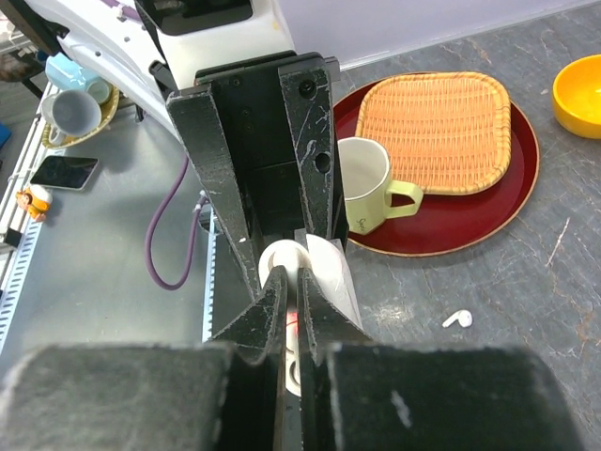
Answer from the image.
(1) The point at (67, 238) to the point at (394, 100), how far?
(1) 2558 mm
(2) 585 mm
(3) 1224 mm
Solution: (2) 585 mm
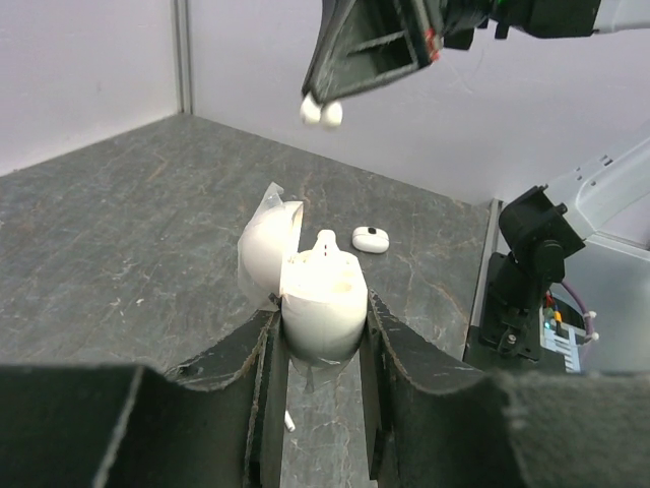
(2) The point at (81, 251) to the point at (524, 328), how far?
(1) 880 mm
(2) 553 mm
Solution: (2) 553 mm
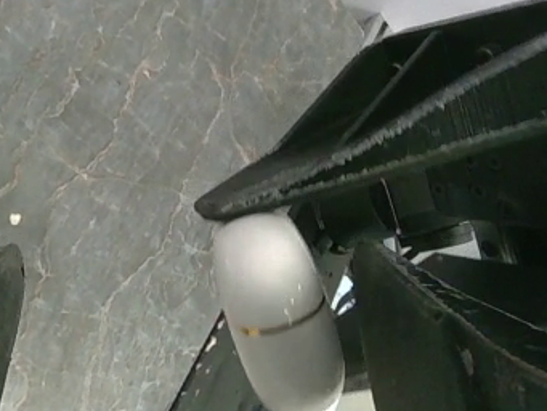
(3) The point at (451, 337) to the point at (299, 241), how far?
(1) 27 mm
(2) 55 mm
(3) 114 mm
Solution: (2) 55 mm
